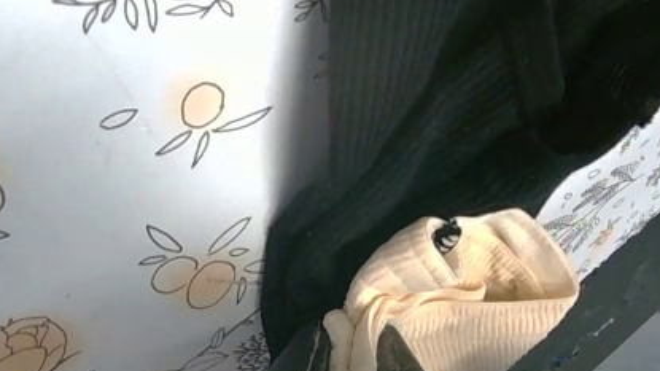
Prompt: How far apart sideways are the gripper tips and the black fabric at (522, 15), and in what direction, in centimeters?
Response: Relative to the jaws, the side-to-side position of the black fabric at (522, 15) is 3.6cm right.

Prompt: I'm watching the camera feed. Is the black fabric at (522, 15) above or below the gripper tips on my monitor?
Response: In the image, the black fabric at (522, 15) is above the gripper tips.

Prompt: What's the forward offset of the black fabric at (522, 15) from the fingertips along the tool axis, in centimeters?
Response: Depth-wise, along the approach, the black fabric at (522, 15) lies in front of the fingers by 4.0cm.

